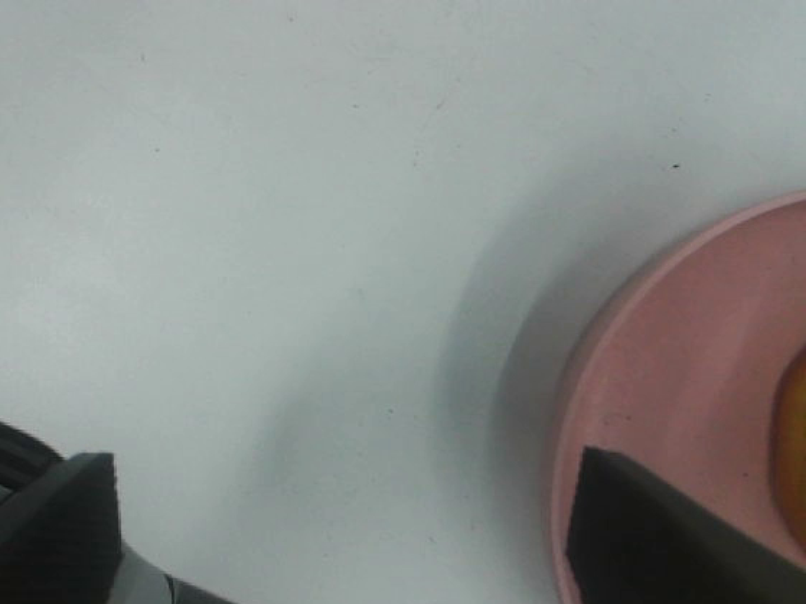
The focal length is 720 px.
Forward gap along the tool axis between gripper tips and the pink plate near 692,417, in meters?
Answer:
Something like 0.128 m.
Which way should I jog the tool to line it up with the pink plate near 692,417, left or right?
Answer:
Right, as far as I can tell.
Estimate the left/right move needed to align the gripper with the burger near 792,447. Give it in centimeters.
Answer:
15.6 cm right, more or less.
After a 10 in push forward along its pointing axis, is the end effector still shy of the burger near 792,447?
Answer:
no
